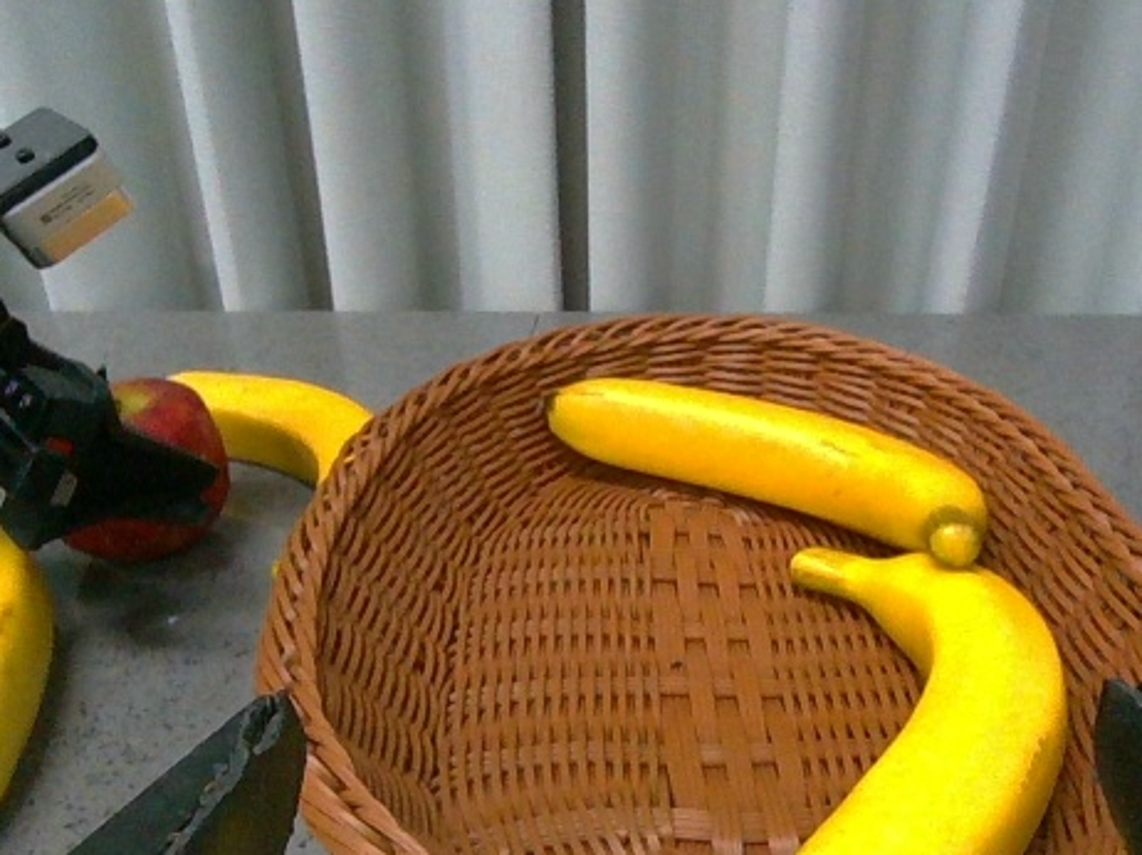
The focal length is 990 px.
The true width of the banana near 804,460 is 1.4 in.
Comparing how far the banana near 804,460 and the apple basket are from the camera, the farther is the banana.
